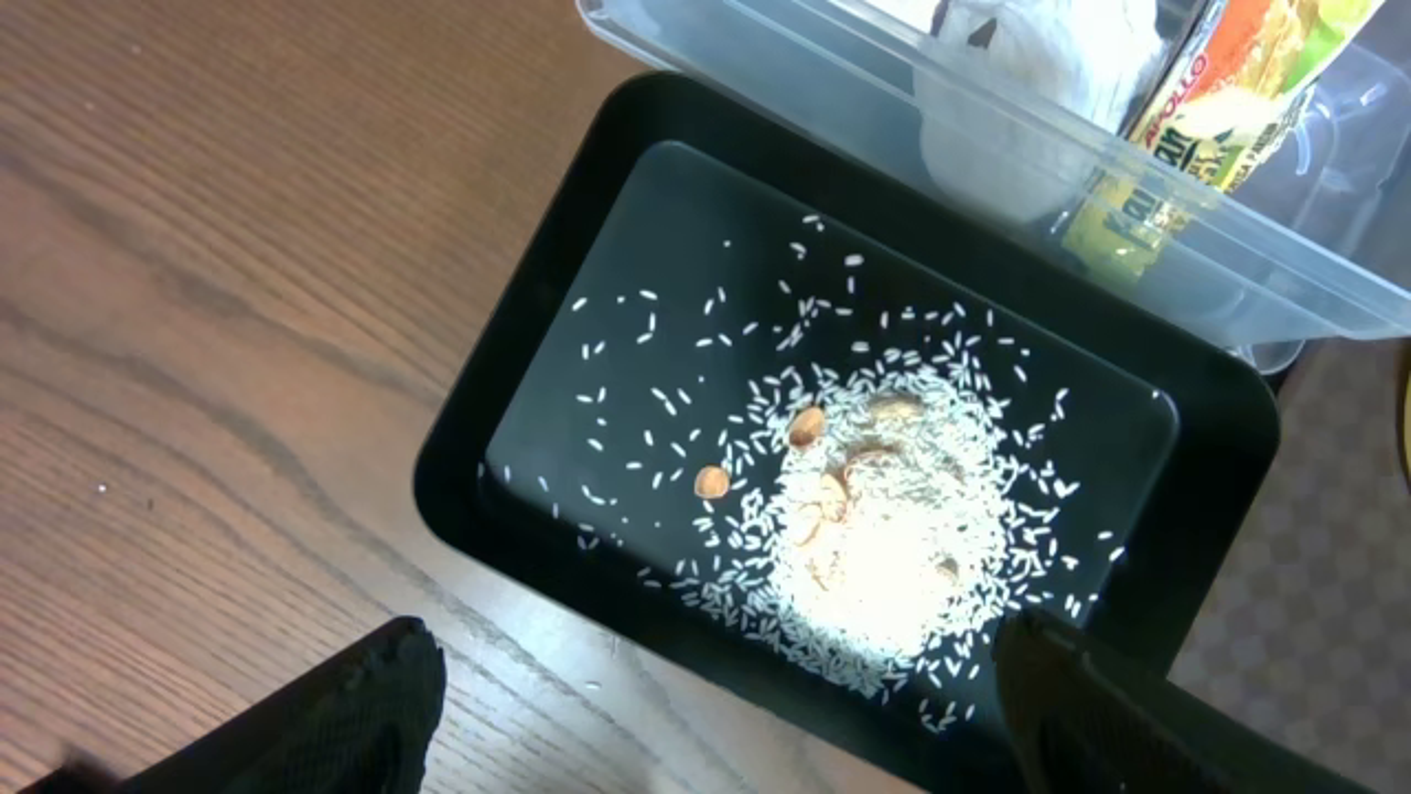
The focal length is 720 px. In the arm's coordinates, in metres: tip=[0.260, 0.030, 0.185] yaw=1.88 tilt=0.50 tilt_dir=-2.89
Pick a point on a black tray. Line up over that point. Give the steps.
Black tray: at (1162, 440)
Where the gripper would land: (692, 503)
Error right in the image: about 0.193 m
Error up in the image: about 0.028 m
Image right, in the arm's axes = (cos(yaw), sin(yaw)) = (cos(1.88), sin(1.88)) = (-0.304, 0.953)
Image up, in the arm's axes = (-sin(yaw), cos(yaw)) = (-0.953, -0.304)
Move = error right * image right + error up * image up = 0.193 * (-0.304, 0.953) + 0.028 * (-0.953, -0.304) = (-0.085, 0.175) m
Target = tip + move = (0.260, 0.030) + (-0.085, 0.175) = (0.175, 0.205) m
Length of the move = sqrt((-0.085)^2 + 0.175^2) = 0.195 m
Lined up already (within 0.02 m)? 0.195 >= 0.02, so no
